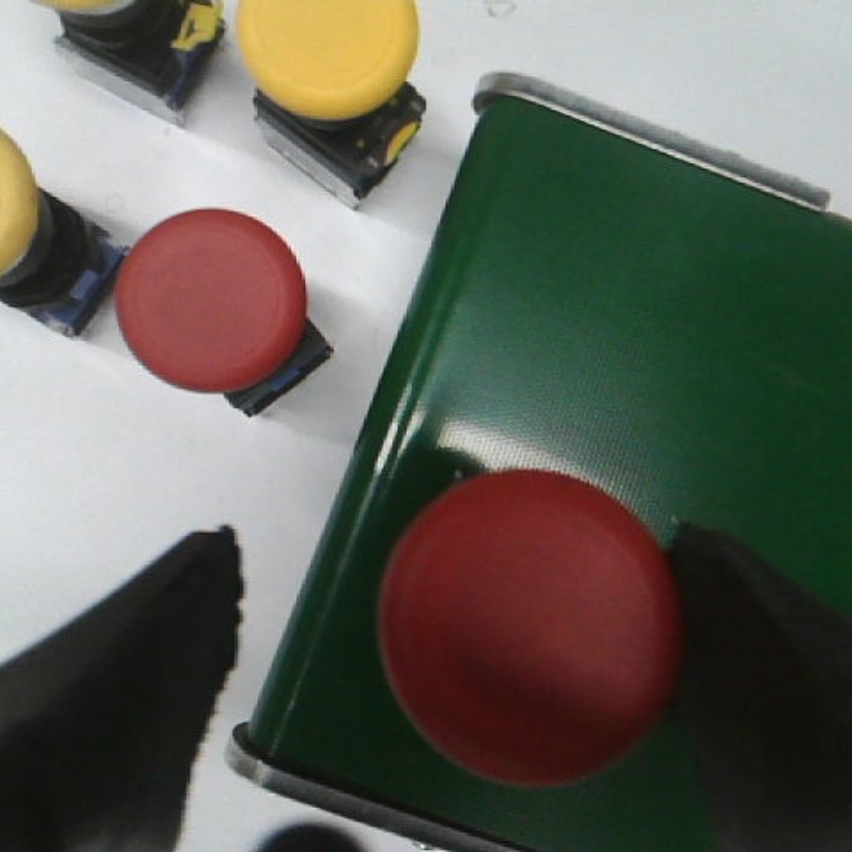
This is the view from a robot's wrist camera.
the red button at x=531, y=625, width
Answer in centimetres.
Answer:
About 3.7 centimetres.
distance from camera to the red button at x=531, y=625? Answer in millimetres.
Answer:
About 104 millimetres.
